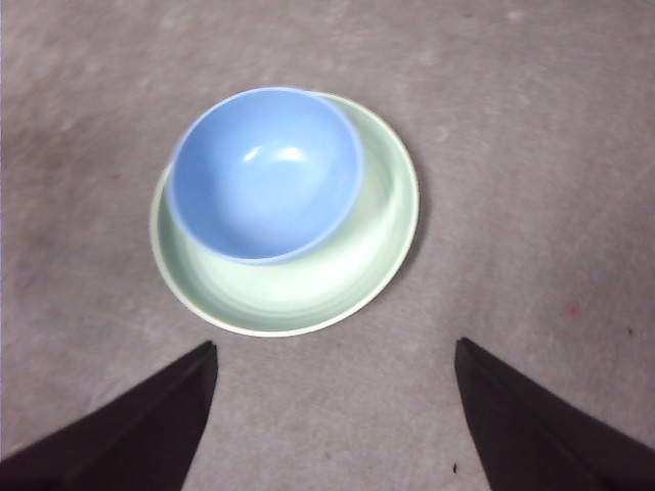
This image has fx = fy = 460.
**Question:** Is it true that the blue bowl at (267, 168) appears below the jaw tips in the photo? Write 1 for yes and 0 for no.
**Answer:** 0

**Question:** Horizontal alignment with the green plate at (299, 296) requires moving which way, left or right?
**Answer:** left

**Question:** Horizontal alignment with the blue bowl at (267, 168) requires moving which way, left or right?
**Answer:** left

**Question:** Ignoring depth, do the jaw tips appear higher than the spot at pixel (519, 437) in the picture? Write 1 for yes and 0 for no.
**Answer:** 1

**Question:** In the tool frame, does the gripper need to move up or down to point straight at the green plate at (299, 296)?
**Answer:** down

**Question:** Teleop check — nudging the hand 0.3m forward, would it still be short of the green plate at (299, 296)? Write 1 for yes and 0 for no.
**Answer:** 0

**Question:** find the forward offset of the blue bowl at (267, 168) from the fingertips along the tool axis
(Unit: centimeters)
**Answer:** 28.1

